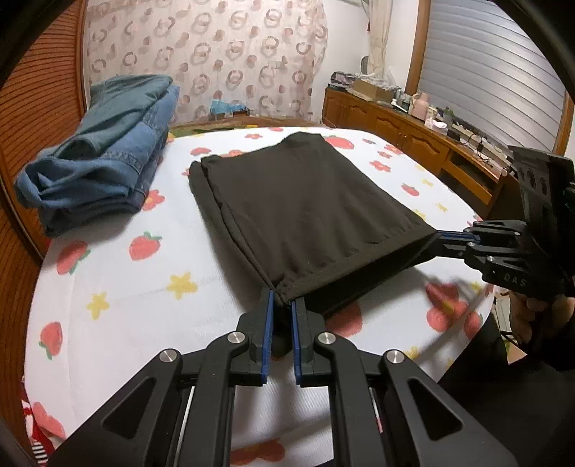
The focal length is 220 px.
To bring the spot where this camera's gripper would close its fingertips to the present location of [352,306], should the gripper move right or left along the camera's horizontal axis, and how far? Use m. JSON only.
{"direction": "right", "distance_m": 0.054}

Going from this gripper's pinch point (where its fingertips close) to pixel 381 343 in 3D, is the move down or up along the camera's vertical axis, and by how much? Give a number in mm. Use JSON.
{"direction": "down", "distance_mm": 40}

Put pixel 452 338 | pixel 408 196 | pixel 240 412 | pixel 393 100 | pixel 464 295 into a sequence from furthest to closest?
pixel 393 100
pixel 408 196
pixel 464 295
pixel 452 338
pixel 240 412

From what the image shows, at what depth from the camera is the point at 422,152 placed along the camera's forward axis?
1.185m

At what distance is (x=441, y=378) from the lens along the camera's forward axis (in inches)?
4.45

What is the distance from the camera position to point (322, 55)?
158.7 centimetres

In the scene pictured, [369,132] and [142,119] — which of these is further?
[369,132]

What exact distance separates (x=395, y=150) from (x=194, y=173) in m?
0.448

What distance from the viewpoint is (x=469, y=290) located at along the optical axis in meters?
0.175

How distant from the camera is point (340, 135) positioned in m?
0.454

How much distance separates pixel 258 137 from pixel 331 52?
214.0 cm

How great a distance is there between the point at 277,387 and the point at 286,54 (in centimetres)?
229.3

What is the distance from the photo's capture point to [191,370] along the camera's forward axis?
0.061 meters

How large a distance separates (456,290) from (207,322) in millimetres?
237

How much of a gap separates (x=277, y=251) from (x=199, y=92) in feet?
6.787

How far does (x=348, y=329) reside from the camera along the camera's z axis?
0.145 metres

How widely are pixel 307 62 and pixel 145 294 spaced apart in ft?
7.556

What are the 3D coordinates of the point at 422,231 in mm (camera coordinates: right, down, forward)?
(118, -8, 160)

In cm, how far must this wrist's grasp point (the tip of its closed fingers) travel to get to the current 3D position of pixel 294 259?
3.3

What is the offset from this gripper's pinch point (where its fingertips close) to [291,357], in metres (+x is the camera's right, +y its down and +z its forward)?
(0.006, 0.039, -0.003)

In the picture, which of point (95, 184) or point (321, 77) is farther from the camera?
point (321, 77)

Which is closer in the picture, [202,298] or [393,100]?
[202,298]

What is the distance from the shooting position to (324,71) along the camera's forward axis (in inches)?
67.75

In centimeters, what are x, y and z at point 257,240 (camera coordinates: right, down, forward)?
(-1.8, 0.0, 16.6)

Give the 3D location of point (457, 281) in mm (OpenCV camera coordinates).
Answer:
(191, 45, 184)

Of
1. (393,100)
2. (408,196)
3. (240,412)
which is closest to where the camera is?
(240,412)

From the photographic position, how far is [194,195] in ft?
0.778
